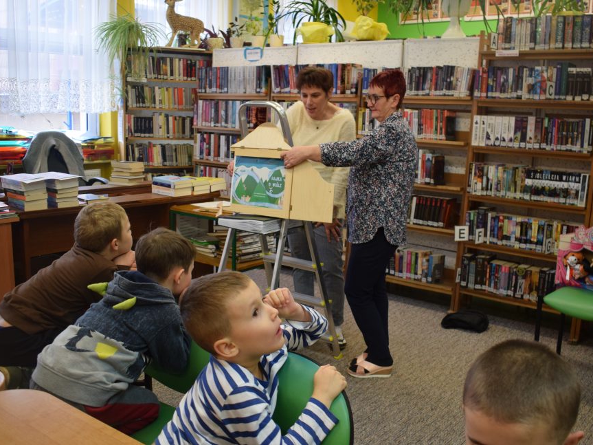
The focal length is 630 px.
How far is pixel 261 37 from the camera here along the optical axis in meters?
5.96

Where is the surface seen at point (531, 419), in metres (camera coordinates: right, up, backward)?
(0.36, -0.30, -0.94)

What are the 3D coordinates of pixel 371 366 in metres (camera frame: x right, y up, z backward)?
(0.40, -0.77, -3.33)

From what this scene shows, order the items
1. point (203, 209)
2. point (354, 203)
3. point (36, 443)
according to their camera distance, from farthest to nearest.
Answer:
point (203, 209), point (354, 203), point (36, 443)

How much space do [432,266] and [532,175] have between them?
0.96m

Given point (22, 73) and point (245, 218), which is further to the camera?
point (22, 73)

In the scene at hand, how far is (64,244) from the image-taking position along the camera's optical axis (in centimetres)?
390

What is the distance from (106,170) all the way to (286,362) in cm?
548

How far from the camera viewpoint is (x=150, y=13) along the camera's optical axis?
6801 millimetres

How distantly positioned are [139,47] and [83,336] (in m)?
4.80

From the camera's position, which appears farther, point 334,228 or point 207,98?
point 207,98

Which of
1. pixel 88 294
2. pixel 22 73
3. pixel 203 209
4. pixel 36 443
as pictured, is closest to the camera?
pixel 36 443

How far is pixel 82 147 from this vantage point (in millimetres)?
6208

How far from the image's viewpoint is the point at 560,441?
3.15 feet

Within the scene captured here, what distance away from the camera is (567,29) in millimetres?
3858

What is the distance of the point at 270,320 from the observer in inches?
57.1

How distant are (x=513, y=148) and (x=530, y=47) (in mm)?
650

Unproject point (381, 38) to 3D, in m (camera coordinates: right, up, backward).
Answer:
(0.69, 1.50, -5.09)

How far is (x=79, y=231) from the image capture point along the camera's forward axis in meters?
2.27

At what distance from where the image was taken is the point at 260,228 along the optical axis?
10.6 ft

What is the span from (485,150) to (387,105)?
4.82ft

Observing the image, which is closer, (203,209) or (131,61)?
(203,209)

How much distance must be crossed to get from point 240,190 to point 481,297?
2.15m
